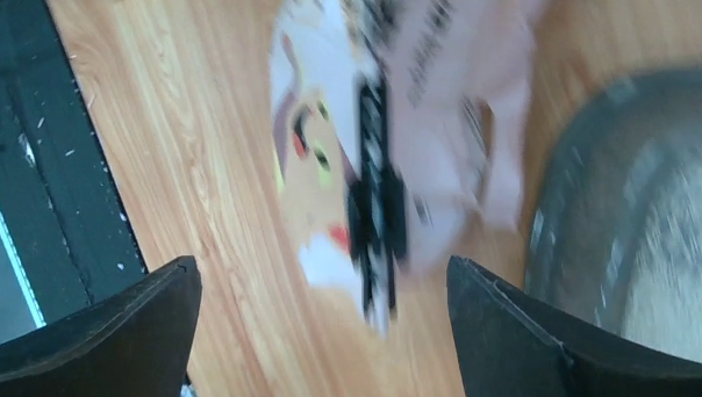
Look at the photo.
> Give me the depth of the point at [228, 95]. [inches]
Somewhere near 15.1 inches.
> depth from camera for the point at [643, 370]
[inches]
The camera is 2.7 inches from the point at [643, 370].
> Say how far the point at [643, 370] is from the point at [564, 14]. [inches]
About 12.6 inches apart.
